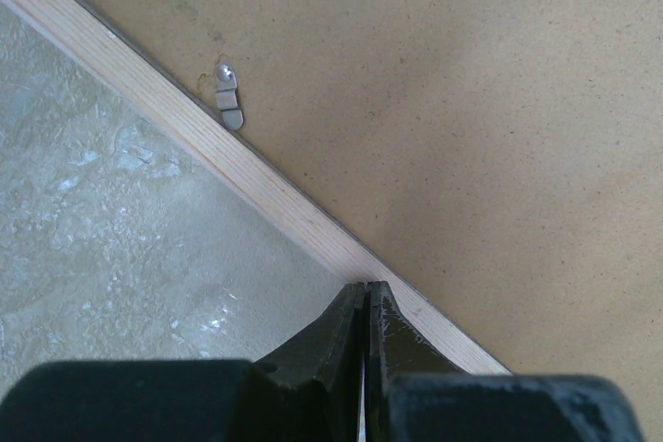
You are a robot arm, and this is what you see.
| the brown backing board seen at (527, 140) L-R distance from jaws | 6.6 cm right |
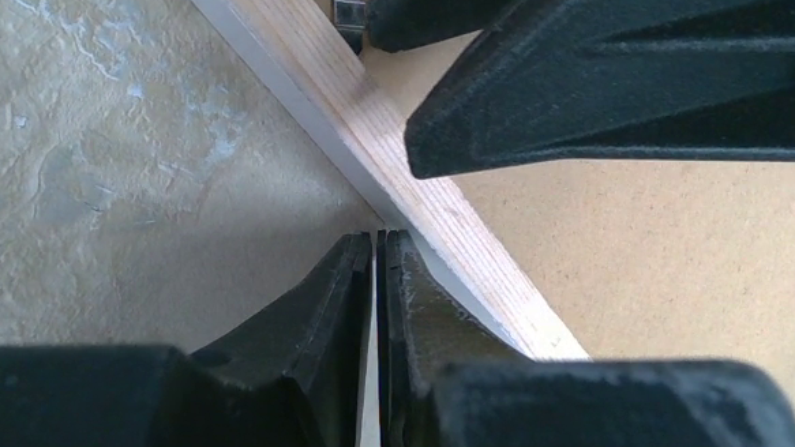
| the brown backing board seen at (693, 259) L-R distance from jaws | 11.2 cm right |
